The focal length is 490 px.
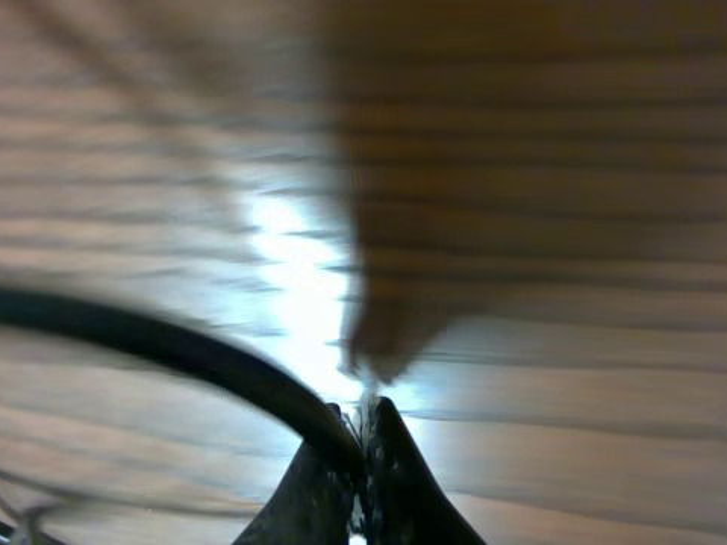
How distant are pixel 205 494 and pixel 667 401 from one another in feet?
0.389

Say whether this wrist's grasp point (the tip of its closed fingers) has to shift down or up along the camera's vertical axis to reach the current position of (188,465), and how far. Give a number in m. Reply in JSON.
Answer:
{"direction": "down", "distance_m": 0.018}

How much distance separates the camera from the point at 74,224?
9.4 centimetres

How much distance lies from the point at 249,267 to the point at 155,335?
0.031m

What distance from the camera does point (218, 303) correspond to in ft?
0.330

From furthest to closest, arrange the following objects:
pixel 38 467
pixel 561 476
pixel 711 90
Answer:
pixel 38 467 → pixel 561 476 → pixel 711 90

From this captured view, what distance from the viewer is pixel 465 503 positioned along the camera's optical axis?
126 millimetres

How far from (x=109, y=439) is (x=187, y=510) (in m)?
0.033

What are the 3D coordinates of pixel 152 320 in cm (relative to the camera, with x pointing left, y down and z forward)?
(4.6, 1.0, 10.5)

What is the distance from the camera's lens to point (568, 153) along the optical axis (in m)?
0.078

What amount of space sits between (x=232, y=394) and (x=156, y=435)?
0.030 metres

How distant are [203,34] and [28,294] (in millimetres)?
72

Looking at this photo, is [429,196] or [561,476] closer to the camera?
[429,196]

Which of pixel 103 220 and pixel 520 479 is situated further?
pixel 520 479

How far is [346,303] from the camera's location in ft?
0.319

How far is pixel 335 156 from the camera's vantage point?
0.269ft

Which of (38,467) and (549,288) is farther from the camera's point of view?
(38,467)

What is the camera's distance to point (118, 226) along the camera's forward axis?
94 mm

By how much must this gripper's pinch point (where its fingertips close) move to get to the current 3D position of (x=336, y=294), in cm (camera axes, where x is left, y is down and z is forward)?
(0.2, -3.0, 0.1)

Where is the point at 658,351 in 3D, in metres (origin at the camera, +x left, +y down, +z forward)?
(-0.056, 0.015, 0.095)

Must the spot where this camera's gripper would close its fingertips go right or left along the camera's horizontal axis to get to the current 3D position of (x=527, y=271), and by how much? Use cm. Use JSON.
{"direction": "right", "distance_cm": 3.3}

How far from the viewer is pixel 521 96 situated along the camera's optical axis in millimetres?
74

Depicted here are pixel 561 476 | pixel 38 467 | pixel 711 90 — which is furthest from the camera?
pixel 38 467

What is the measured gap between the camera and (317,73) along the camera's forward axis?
75 mm

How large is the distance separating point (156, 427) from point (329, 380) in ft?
0.166

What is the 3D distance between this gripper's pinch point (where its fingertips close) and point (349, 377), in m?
0.017

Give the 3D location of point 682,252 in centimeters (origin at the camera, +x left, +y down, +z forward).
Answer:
(-5.4, -0.3, 8.4)
